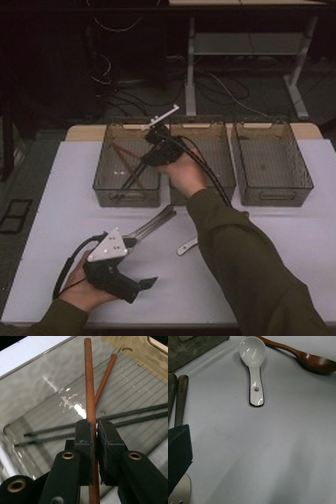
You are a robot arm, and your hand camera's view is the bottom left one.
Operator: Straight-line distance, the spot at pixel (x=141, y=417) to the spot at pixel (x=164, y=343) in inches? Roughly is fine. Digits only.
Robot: 5
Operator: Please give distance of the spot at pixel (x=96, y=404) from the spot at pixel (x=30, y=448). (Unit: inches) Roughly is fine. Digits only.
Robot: 4
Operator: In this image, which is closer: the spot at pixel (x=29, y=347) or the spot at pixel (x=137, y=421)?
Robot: spot at pixel (x=137, y=421)
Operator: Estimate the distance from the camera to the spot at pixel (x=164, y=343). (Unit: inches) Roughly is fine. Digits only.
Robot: 9
